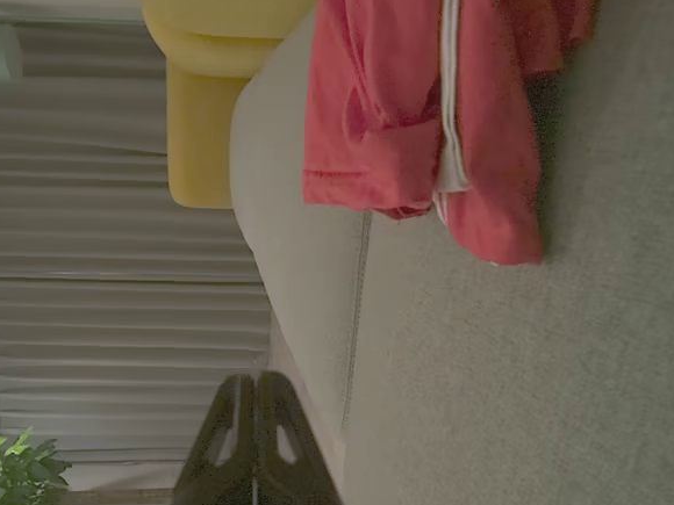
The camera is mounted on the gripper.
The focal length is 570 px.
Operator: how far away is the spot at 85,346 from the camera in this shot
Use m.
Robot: about 3.703 meters
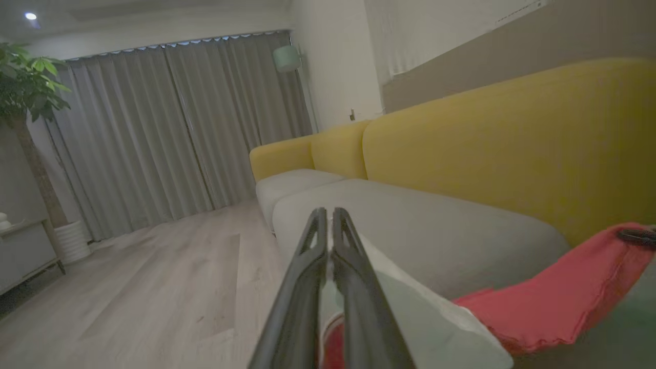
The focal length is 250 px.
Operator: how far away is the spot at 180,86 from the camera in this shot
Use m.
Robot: about 2.933 meters
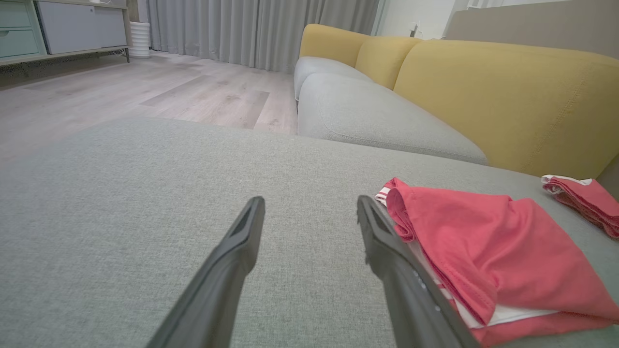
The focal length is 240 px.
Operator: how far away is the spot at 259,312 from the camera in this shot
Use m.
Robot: about 0.165 meters
